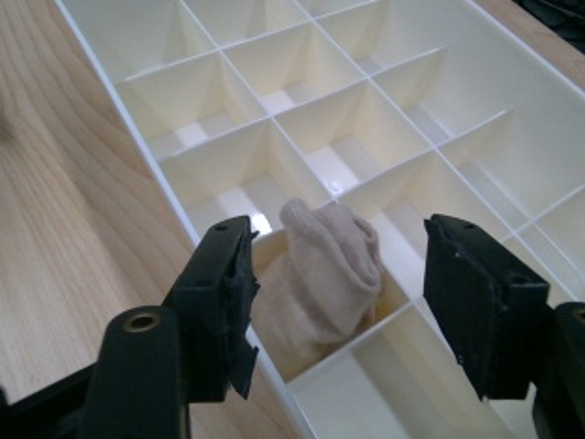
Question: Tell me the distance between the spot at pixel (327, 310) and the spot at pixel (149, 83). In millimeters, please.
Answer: Roughly 156 mm in a straight line.

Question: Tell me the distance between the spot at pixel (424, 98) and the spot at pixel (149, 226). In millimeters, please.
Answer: Roughly 197 mm in a straight line.

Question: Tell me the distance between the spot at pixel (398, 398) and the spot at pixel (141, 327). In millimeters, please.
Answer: Roughly 159 mm in a straight line.

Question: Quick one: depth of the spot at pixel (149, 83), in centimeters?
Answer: 22.2 cm from the camera.

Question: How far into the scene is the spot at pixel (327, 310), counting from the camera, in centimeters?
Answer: Maybe 15.7 cm.

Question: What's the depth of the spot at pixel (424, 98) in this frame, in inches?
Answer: That's 10.9 in.

